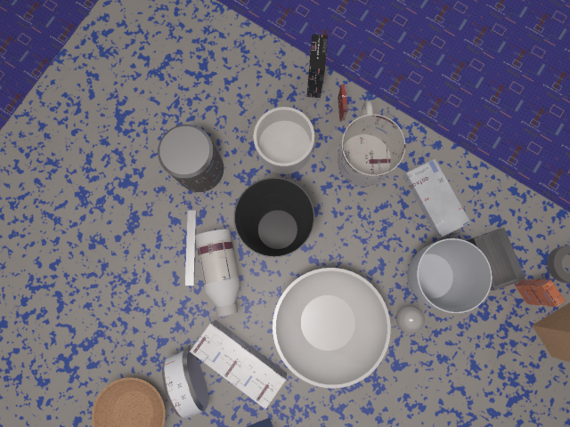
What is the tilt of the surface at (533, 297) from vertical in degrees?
0

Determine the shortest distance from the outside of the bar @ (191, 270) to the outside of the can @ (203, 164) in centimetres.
2.9

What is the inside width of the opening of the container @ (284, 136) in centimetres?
8.0

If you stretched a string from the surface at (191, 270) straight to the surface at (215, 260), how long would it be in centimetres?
6.4

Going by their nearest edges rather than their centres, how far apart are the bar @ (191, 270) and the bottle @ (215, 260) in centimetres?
0.9

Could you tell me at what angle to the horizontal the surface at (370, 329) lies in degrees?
49

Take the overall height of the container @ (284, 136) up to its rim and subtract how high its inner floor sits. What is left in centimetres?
4.8

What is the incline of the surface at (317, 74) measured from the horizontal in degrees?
89

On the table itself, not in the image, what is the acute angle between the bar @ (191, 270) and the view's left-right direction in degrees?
90

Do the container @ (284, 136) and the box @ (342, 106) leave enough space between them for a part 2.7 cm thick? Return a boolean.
true

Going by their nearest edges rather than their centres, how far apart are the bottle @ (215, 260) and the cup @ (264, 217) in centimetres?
3.3

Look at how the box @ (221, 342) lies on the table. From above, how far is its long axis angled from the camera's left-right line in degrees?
36

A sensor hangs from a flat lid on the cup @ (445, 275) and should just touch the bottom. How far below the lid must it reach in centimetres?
10.3

